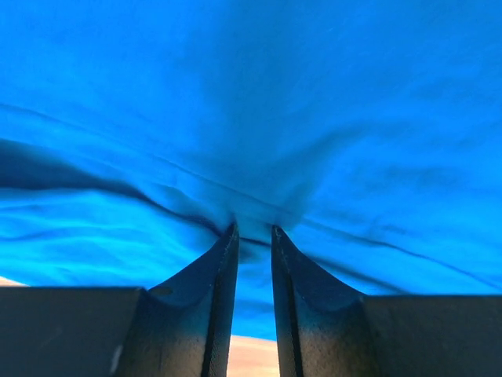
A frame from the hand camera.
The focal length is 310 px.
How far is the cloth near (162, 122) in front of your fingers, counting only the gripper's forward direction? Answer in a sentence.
Along the tool axis, the cloth near (162, 122) sits beyond the tool tip by 0.017 metres.
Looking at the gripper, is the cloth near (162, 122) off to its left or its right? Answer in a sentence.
In the photo, the cloth near (162, 122) is found to the left of the gripper.
